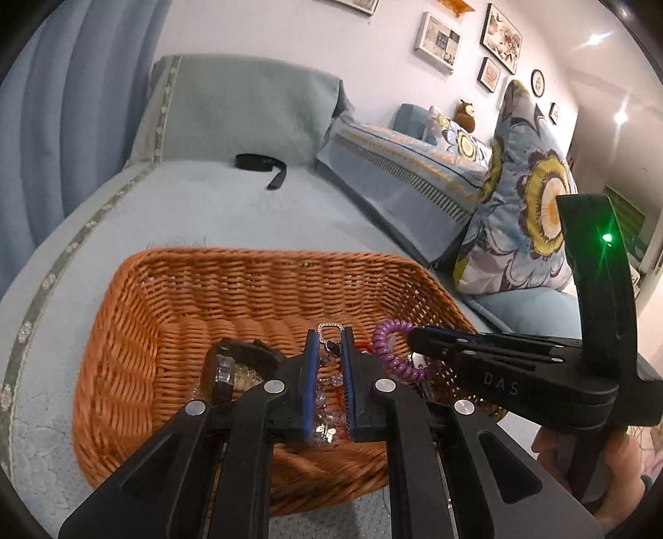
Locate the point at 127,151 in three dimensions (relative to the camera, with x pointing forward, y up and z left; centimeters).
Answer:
(64.6, 46.1, 76.8)

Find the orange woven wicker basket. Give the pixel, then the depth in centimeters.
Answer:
(256,282), 21.6 centimeters

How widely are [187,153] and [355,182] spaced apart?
61.8cm

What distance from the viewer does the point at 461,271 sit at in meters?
0.378

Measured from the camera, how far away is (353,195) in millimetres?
726

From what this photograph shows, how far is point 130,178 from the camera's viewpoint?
51.1cm

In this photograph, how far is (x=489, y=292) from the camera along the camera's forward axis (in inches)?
14.24

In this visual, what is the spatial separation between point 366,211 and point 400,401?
2.018 ft

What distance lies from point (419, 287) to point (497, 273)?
0.193 meters

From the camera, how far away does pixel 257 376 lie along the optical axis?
0.148 metres

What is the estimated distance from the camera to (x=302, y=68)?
77.8 cm

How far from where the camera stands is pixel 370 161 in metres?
0.682

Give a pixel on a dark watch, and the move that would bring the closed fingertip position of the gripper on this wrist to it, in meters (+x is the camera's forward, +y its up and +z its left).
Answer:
(245,352), offset (0.014, -0.013, 0.052)

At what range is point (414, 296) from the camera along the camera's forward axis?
0.255m

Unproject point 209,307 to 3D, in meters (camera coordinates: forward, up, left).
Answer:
(0.206, -0.030, 0.108)

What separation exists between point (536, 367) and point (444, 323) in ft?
0.480

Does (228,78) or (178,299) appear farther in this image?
(228,78)

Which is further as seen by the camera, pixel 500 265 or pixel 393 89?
pixel 393 89
